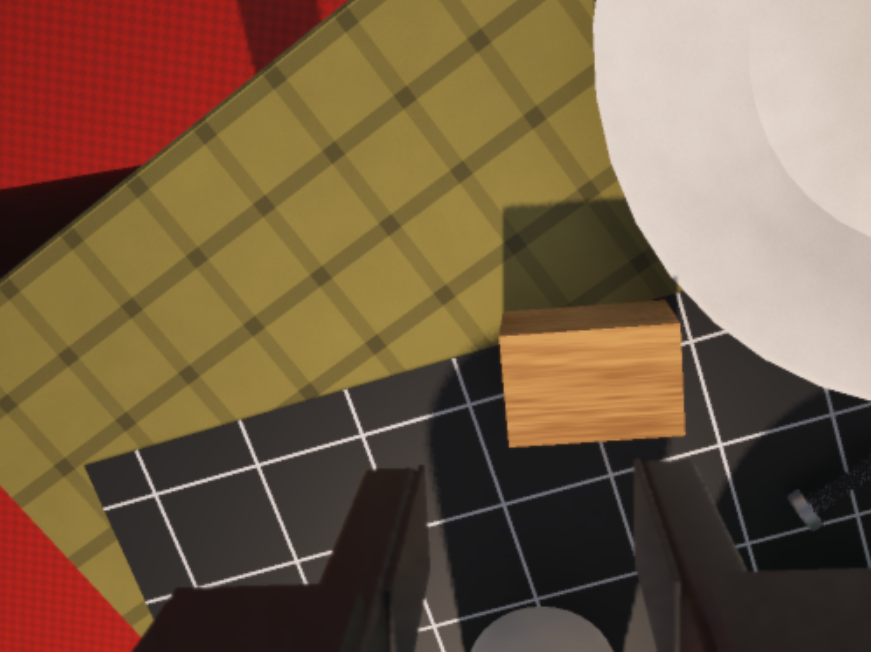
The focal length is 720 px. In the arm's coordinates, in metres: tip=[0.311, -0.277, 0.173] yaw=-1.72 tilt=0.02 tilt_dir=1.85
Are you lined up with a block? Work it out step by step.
Block: pixel (592, 373)
Going straight down, the gripper lands at: (532, 247)
Gap right in the image ≈ 0.020 m
Gap up in the image ≈ -0.039 m
Image right, in the arm's axes = (cos(yaw), sin(yaw)) = (cos(-1.72), sin(-1.72)) = (-0.149, -0.989)
Image up, in the arm's axes = (-sin(yaw), cos(yaw)) = (0.989, -0.149)
Move = gap right × image right + gap up × image up = 0.020 × (-0.149, -0.989) + (-0.039) × (0.989, -0.149) = (-0.042, -0.014) m
Target = tip + move = (0.311, -0.277) + (-0.042, -0.014) = (0.269, -0.291) m
Length of the move = √((-0.042)² + (-0.014)²) = 0.044 m
Lined up (within 0.02 m)? 0.044 ≥ 0.02, so no
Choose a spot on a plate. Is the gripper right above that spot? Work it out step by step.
Plate: pixel (831, 109)
Going straight down, the gripper lands at: (532, 247)
Gap right in the image ≈ 0.109 m
Gap up in the image ≈ 0.048 m
Image right, in the arm's axes = (cos(yaw), sin(yaw)) = (cos(-1.72), sin(-1.72)) = (-0.149, -0.989)
Image up, in the arm's axes = (-sin(yaw), cos(yaw)) = (0.989, -0.149)
Move = gap right × image right + gap up × image up = 0.109 × (-0.149, -0.989) + 0.048 × (0.989, -0.149) = (0.031, -0.115) m
Target = tip + move = (0.311, -0.277) + (0.031, -0.115) = (0.342, -0.392) m
Length of the move = √(0.031² + (-0.115)²) = 0.119 m
Lined up (within 0.02 m)? 0.119 ≥ 0.02, so no
